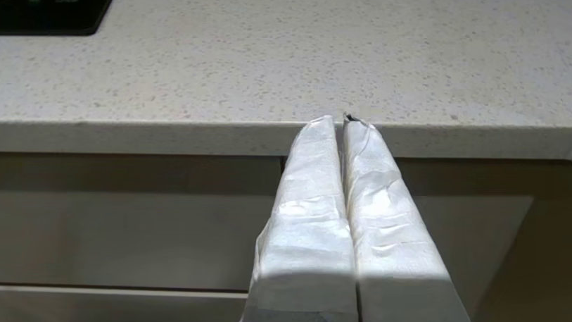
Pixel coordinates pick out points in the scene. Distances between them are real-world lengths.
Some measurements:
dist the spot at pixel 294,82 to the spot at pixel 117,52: 150 mm
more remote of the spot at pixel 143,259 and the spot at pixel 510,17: the spot at pixel 143,259
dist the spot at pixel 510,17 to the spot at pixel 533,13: 20 mm
